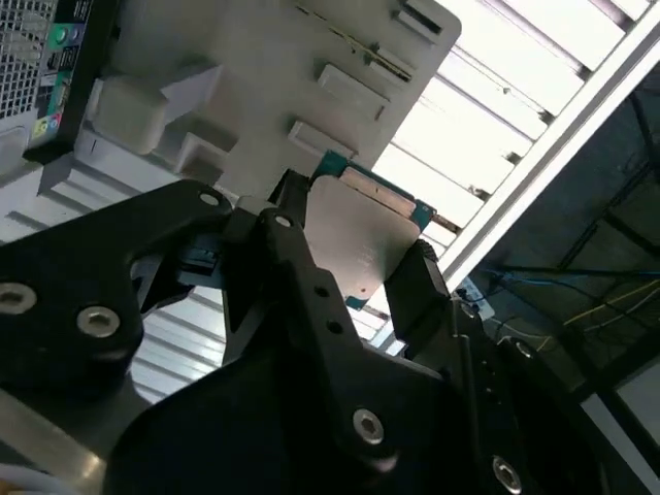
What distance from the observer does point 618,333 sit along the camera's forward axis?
1.455m

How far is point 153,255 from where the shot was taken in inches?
3.38

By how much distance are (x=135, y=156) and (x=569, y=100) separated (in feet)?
1.181

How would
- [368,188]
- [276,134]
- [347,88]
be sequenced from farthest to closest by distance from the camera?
1. [276,134]
2. [347,88]
3. [368,188]

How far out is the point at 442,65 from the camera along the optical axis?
0.310 meters

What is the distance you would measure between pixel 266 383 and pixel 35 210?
1.313ft

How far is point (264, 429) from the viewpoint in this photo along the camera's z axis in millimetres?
64

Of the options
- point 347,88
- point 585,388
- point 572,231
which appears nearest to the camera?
point 347,88

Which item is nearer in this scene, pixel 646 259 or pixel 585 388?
pixel 646 259

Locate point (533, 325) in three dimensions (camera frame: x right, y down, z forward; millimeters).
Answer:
(718, 283, 1420)

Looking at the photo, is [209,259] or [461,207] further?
[461,207]

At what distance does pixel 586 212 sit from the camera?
1225mm

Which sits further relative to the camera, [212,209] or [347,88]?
[347,88]

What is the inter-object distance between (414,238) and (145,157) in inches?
11.18

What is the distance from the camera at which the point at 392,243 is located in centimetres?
15.1

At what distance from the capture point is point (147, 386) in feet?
1.586

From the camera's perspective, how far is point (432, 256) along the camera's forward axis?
0.485 ft

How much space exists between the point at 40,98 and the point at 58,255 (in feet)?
0.904

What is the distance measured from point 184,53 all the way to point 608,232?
1.353 meters

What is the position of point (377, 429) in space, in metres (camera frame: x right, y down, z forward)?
(0.008, 0.029, 0.063)

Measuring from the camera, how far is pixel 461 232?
38.0cm

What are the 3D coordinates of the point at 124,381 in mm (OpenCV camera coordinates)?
(-32, 22, 64)
